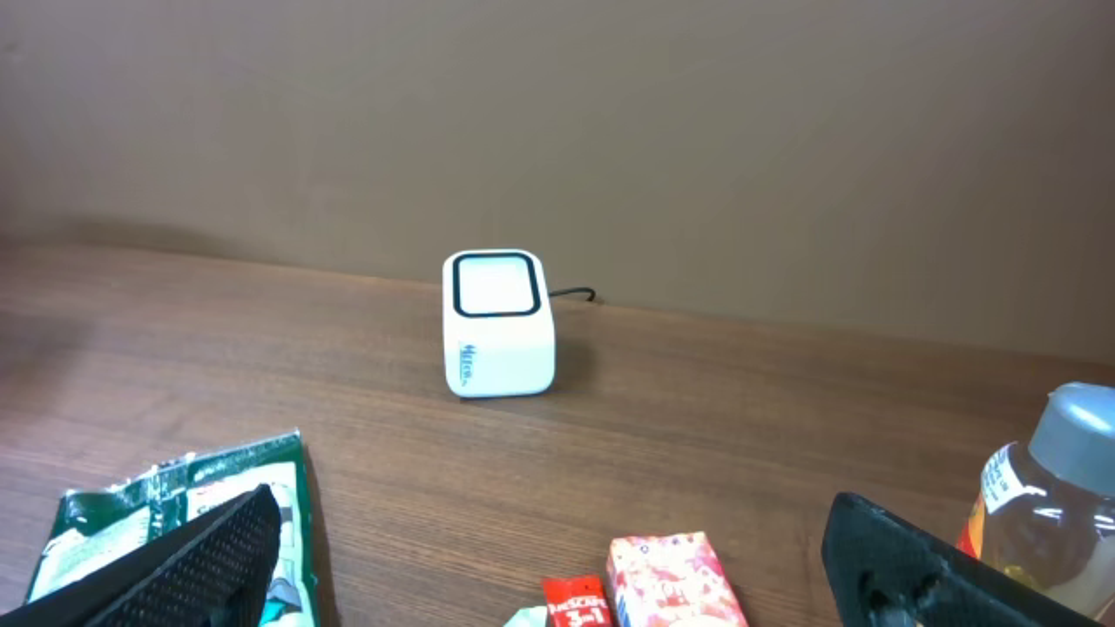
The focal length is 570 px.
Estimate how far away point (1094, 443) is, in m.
0.176
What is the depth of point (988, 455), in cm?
41.3
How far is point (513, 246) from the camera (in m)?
0.647
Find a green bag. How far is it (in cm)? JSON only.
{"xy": [114, 519], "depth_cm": 32.4}
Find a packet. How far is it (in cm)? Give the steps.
Position in the image: (671, 591)
Opposite edges: (610, 579), (725, 579)
Size in pixels = 725 - 610 = 115 px
Actual size: about 5.6 cm
Distance from the camera = focal length * actual size / size in pixels = 570 * 5.6 / 115 = 27.8 cm
